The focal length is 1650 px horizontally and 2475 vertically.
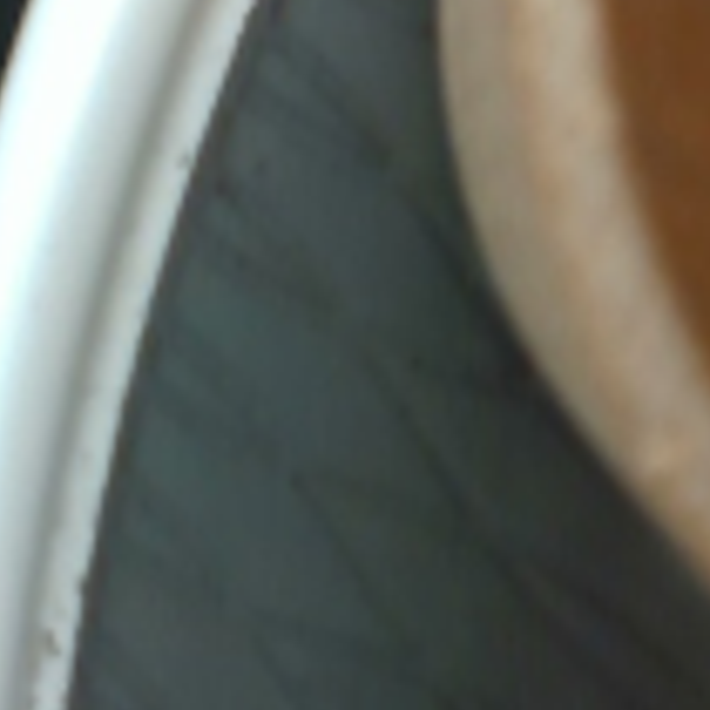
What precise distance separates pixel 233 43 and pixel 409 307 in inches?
0.88

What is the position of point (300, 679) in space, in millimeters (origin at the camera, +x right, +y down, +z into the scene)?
(-5, 20, 152)

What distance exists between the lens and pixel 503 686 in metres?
0.152

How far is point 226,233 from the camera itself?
151 millimetres

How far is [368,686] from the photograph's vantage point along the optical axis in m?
0.152

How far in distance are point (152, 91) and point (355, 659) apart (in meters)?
0.039

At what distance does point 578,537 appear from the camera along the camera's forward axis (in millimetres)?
152

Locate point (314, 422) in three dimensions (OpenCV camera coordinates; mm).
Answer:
(-4, 4, 152)

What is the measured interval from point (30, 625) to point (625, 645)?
54mm

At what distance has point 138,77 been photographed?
144 millimetres

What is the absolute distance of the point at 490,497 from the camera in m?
0.152

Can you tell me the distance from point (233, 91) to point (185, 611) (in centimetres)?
3.2

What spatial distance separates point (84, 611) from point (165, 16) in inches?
1.46

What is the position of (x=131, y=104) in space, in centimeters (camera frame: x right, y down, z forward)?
(-2.0, -1.5, 14.4)

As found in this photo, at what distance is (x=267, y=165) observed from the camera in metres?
0.151

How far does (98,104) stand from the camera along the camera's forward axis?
0.467ft

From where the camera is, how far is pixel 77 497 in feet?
0.490

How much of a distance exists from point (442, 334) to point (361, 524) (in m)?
0.014
